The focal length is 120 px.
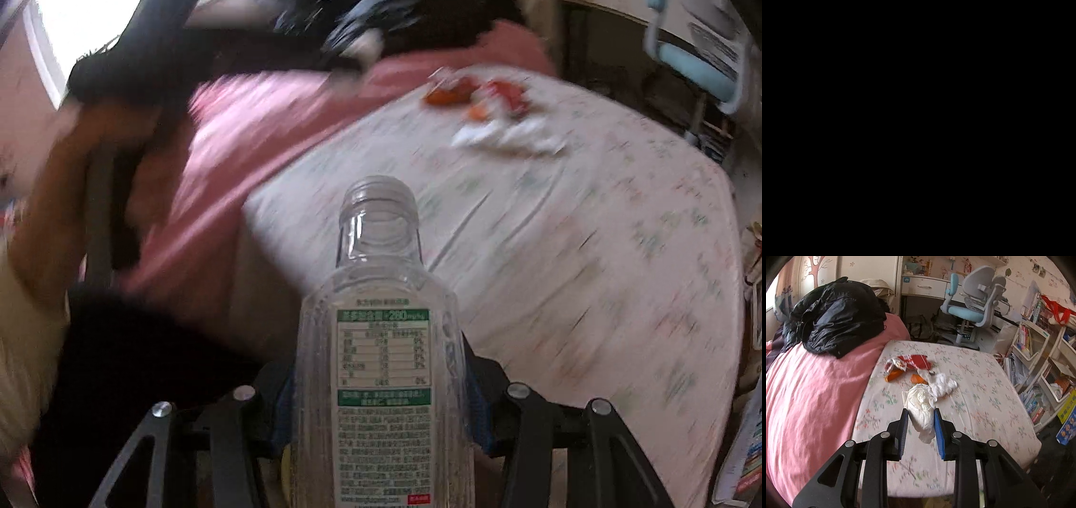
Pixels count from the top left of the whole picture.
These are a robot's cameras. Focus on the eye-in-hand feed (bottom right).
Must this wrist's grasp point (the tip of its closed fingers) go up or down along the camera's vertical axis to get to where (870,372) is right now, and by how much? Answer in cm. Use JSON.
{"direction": "up", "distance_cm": 6.3}

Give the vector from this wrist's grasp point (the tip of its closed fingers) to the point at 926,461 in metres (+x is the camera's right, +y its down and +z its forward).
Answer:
(0.012, 0.109, 0.051)

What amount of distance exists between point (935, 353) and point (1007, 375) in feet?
2.731

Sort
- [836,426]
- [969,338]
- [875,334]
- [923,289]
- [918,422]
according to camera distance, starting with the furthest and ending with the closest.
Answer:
[969,338]
[923,289]
[875,334]
[836,426]
[918,422]

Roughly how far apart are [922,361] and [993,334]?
92.3cm

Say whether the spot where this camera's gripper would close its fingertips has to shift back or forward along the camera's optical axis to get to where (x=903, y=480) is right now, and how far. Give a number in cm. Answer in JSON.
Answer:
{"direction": "forward", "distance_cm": 2.0}

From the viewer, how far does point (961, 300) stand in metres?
0.931

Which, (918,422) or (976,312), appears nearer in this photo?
(918,422)

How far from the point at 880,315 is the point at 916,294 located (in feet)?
2.223

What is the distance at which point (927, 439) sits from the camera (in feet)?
0.393

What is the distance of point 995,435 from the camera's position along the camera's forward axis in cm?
22.5

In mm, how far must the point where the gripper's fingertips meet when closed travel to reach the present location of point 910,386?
185

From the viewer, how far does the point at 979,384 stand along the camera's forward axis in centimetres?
35.2

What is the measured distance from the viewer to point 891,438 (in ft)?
0.248

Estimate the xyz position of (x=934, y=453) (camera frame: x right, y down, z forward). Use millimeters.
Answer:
(27, 134, 196)

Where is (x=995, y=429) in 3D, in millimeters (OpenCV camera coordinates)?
(189, 118, 239)

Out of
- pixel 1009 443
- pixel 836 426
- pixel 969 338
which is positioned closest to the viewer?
pixel 836 426

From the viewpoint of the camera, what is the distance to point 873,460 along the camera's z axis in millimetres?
51

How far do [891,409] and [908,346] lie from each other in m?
0.284

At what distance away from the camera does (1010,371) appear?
2.695 ft

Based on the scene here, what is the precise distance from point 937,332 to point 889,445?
145.8 cm

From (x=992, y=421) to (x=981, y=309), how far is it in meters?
0.824

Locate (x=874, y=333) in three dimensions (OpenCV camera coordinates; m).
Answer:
(-0.182, -0.192, 0.420)

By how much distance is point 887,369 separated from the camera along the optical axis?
32.7 centimetres

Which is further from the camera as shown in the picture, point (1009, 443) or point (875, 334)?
point (875, 334)

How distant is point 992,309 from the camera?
0.628 metres

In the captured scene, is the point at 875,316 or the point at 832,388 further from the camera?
the point at 875,316
